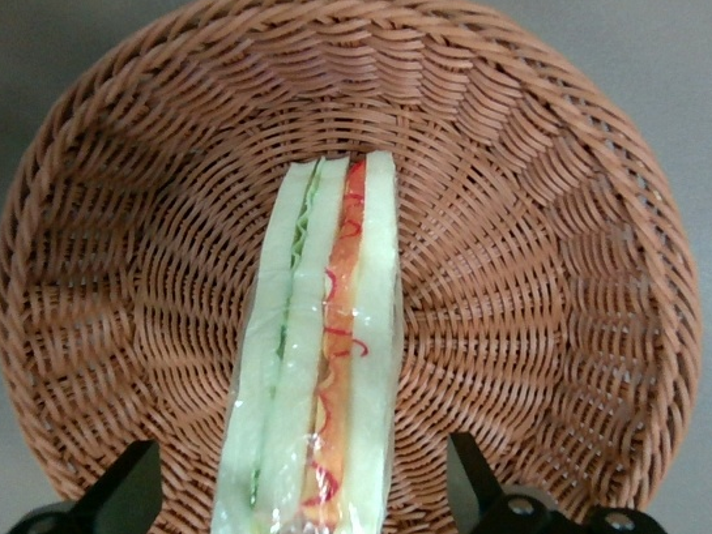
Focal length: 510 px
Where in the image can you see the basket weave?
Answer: 545,276
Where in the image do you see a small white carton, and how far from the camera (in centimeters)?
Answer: not in view
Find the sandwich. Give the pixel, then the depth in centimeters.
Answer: 316,366, 16.3 centimeters
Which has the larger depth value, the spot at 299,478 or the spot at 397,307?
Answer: the spot at 397,307
